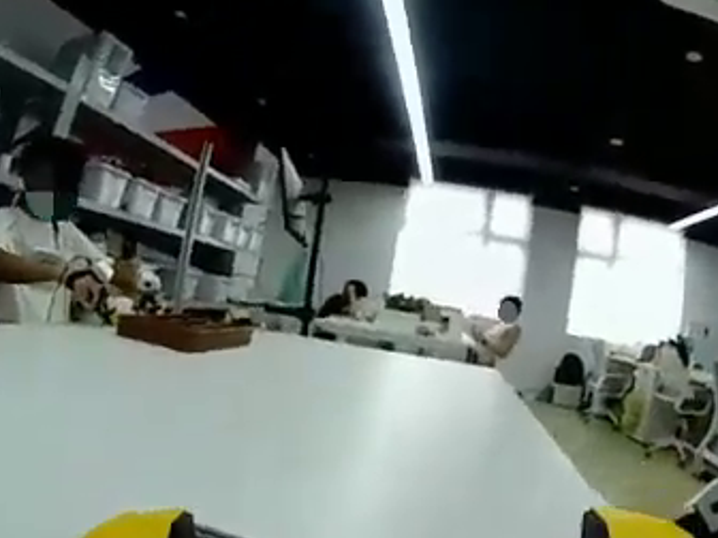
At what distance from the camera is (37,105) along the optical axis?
214.7 cm

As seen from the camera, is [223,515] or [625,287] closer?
[223,515]

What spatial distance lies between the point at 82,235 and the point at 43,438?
133.9 centimetres

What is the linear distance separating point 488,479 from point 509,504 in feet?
0.23

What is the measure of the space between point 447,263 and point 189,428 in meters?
5.06

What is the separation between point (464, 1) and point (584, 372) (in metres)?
4.37

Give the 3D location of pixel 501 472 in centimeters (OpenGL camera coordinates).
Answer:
(17.1, -24.4, -48.4)

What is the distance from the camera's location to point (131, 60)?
2432 mm

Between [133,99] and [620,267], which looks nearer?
[133,99]

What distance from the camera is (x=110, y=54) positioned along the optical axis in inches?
87.32

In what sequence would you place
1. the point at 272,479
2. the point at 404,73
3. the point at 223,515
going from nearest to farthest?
1. the point at 223,515
2. the point at 272,479
3. the point at 404,73

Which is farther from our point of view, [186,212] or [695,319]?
[695,319]

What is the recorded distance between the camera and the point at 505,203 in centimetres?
540.1

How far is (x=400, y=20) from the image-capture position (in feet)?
7.80

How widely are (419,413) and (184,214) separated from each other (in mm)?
3100

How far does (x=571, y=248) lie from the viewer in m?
5.24

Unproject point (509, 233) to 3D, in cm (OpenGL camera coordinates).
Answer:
(184.1, 45.8, -533.6)

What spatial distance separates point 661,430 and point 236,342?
3732 millimetres

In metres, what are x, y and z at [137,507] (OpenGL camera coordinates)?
(-0.172, -0.175, -0.278)

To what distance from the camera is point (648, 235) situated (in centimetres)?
506.9

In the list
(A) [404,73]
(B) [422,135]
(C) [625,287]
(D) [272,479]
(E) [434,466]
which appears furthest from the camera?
(C) [625,287]

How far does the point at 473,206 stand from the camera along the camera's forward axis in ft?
17.87

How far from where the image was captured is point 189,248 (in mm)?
3323
